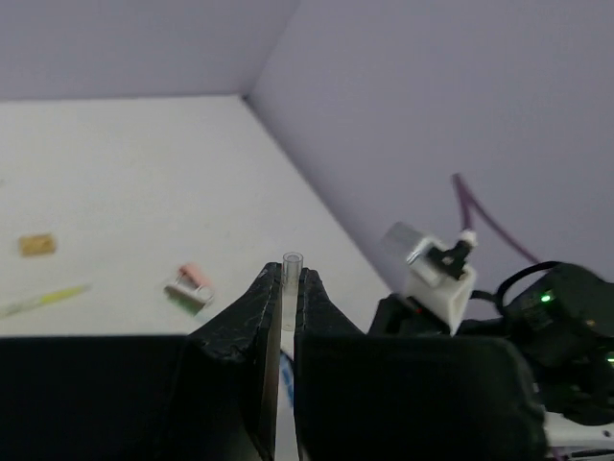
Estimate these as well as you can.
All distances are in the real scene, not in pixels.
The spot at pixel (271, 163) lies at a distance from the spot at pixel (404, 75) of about 317 millimetres.
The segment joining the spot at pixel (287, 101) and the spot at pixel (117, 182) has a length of 438 millimetres.
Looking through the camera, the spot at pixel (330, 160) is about 836 millimetres away.
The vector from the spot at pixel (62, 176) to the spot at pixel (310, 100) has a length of 504 millimetres.
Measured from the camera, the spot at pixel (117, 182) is 577 millimetres away.
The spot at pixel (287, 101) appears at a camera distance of 860 millimetres.
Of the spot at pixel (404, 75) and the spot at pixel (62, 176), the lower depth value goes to the spot at pixel (62, 176).
